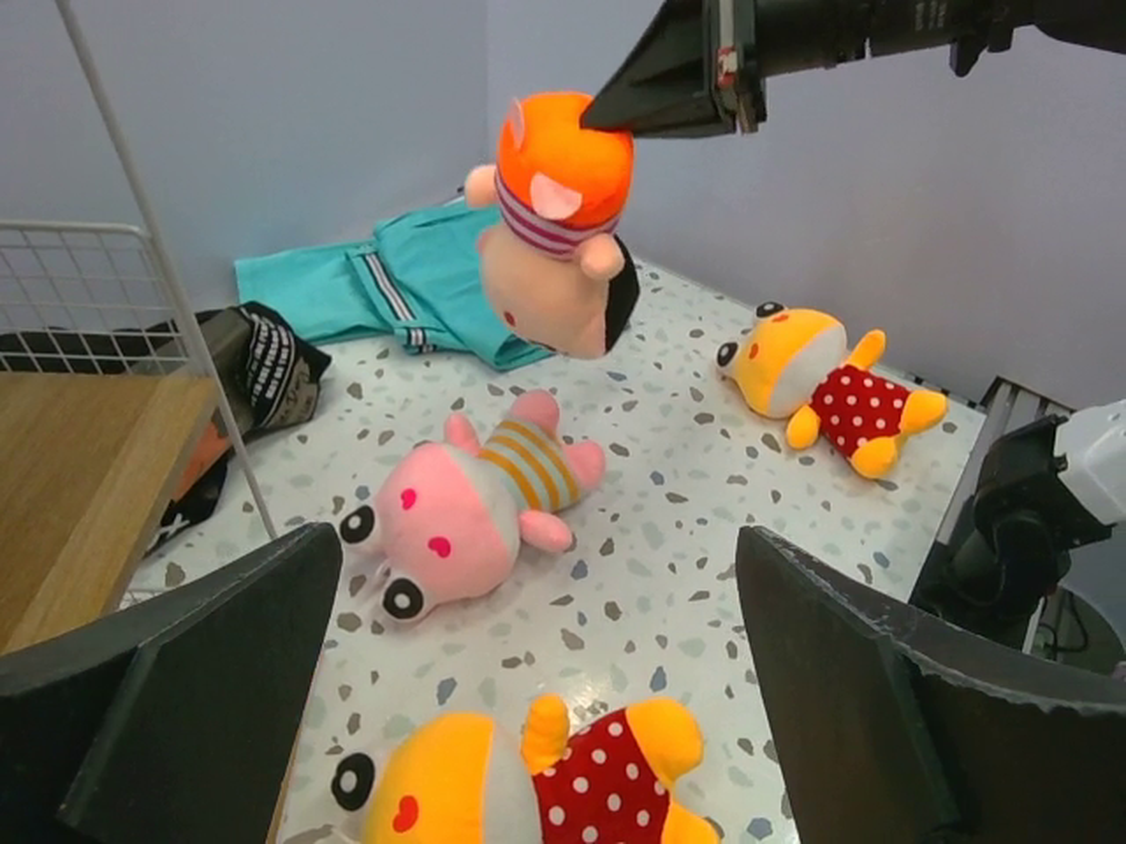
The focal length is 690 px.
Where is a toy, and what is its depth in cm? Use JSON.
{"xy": [796, 370], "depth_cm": 63.2}
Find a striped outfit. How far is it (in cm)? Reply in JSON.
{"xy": [521, 449], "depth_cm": 52.8}
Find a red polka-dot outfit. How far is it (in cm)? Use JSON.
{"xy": [604, 795], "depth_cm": 35.8}
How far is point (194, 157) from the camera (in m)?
0.660
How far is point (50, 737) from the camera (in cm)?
6.5
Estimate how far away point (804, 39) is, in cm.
34.8
